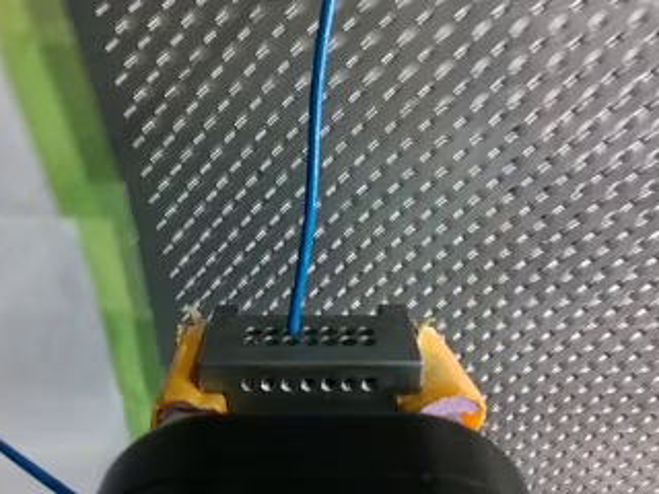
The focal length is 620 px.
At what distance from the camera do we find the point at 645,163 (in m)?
0.378

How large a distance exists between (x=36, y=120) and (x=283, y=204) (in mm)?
166

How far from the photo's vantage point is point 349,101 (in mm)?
371

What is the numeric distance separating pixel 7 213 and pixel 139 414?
0.203 meters

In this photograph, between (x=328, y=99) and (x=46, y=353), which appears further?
(x=46, y=353)

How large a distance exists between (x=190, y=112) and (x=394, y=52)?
5.02 inches

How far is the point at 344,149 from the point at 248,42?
8.5 centimetres

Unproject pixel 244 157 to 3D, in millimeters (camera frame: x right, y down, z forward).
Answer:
(-54, -57, 394)

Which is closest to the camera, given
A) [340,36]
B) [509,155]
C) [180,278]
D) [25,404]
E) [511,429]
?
[340,36]

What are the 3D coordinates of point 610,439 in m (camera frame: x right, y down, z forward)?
(0.218, 0.150, 0.491)

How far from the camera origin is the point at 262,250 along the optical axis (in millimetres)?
428

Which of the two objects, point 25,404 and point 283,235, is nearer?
point 283,235

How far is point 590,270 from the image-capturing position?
0.417 meters

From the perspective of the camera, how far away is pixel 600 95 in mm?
362

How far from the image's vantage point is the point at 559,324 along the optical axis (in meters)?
0.444

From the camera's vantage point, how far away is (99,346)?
1.602 feet

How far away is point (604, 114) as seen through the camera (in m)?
0.369

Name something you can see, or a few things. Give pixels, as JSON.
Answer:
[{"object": "black connector", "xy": [309, 357]}]
